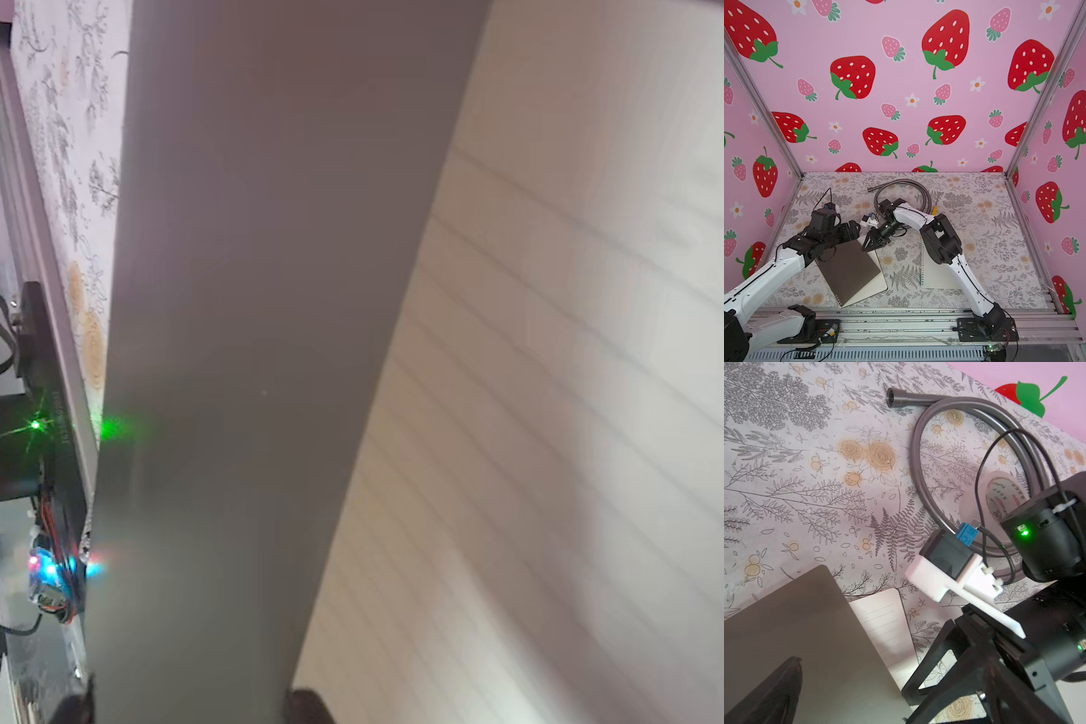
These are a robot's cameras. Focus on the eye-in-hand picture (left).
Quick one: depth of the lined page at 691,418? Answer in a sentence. Seen from the camera, the lined page at 691,418 lies at a depth of 0.080 metres.
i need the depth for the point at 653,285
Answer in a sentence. From where the picture was taken, the point at 653,285 is about 0.081 metres away.
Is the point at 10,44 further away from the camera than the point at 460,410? yes
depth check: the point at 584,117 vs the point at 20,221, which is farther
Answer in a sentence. Looking at the point at 584,117 and the point at 20,221, the one further back is the point at 20,221.
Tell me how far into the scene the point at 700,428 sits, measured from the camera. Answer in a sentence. The estimated depth of the point at 700,428 from the camera is 0.079 metres.
